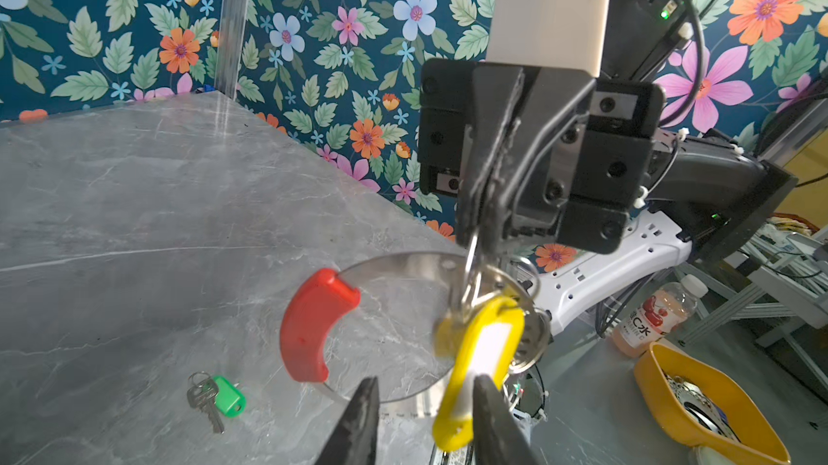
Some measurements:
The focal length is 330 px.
**Would cropping away the right half of the photo leave the green-tagged key at (231, 400) in it?
1) no
2) yes**
2

**If the green-tagged key at (231, 400) were shoved sideways into the yellow-tagged key at (497, 325), which side of the green-tagged key at (231, 400) would take the hit, left or right, as the camera sees it?
1) right
2) left**
1

**In image coordinates where y increases downward, which object has the smaller y value: the yellow-tagged key at (497, 325) or the green-tagged key at (231, 400)?
1) the green-tagged key
2) the yellow-tagged key**
2

**If the photo is trimmed a little at a time from the top, which of the yellow-tagged key at (497, 325) or the green-tagged key at (231, 400) gets cut off first?
1) the green-tagged key
2) the yellow-tagged key**
2

